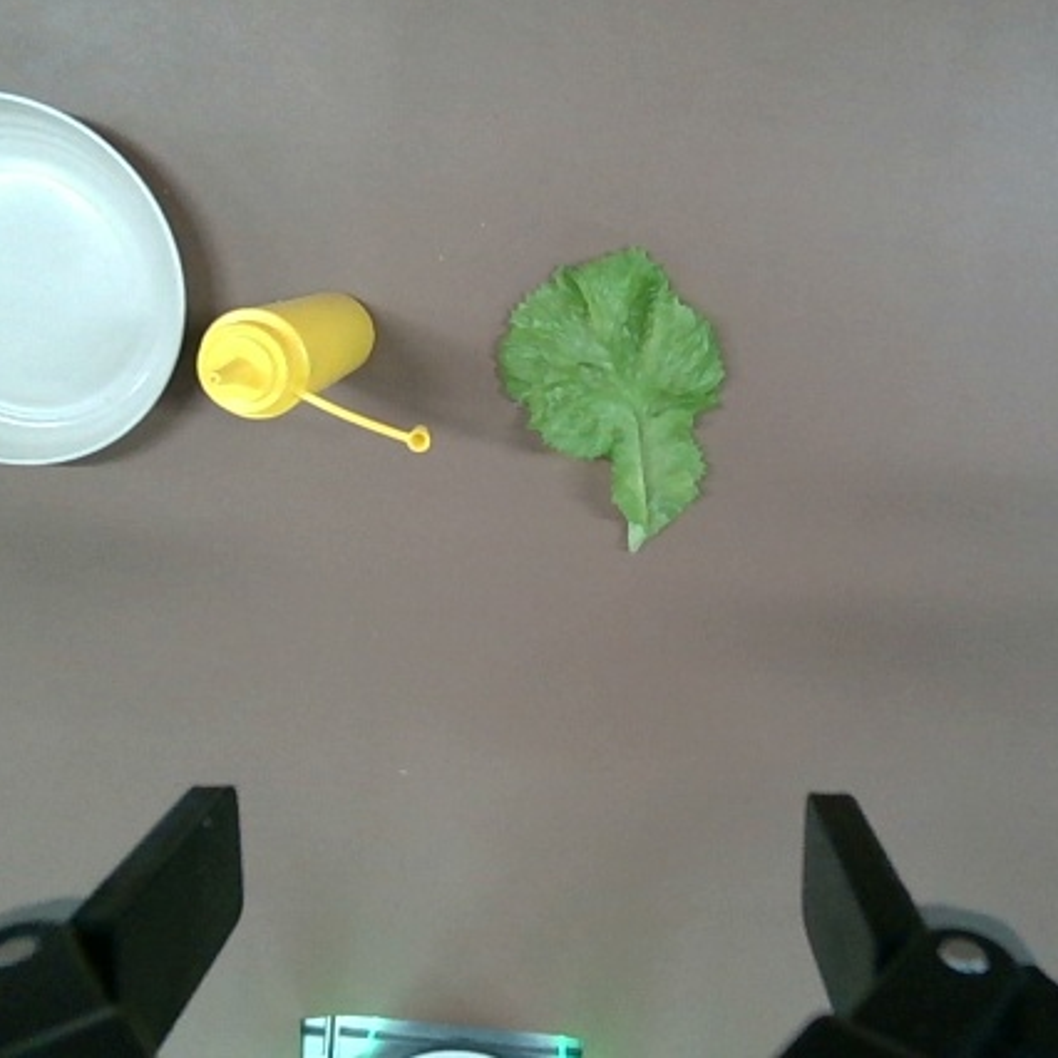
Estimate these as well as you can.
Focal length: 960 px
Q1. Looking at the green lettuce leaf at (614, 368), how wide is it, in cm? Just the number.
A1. 10.9

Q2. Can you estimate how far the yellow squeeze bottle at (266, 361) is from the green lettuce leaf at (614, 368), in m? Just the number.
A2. 0.198

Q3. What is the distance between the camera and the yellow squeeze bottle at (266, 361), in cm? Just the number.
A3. 39.9

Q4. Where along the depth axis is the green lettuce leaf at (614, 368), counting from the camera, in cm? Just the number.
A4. 53.1

